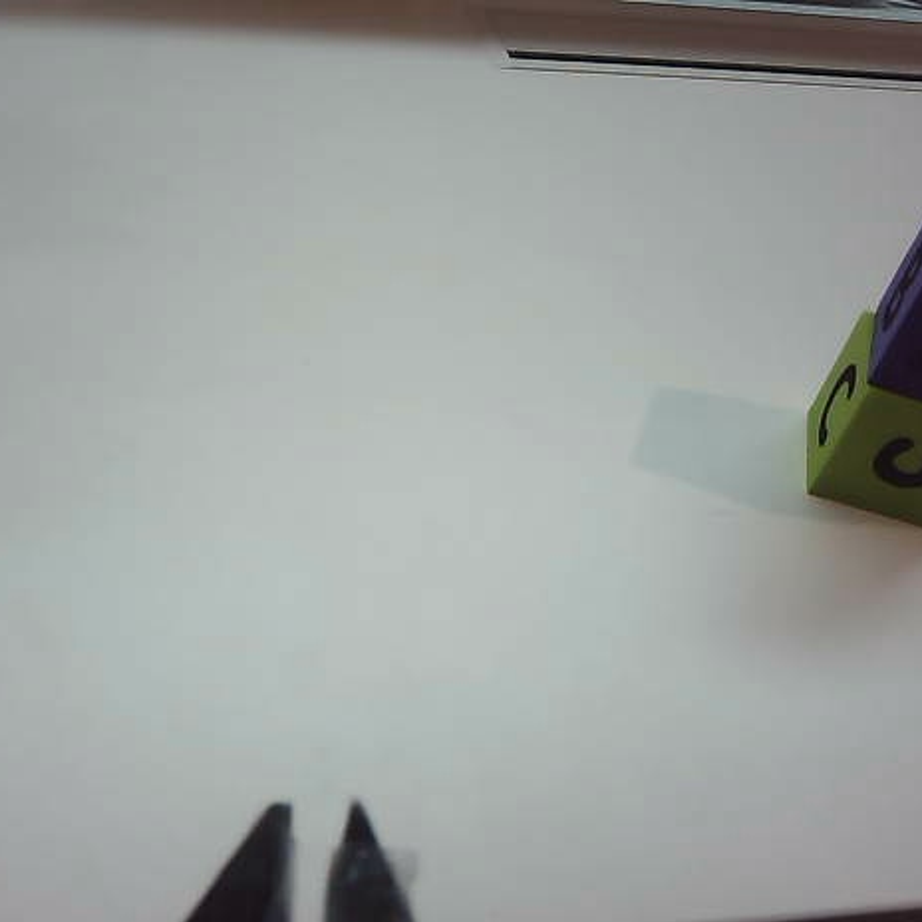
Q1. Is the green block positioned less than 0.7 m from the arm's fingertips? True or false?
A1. true

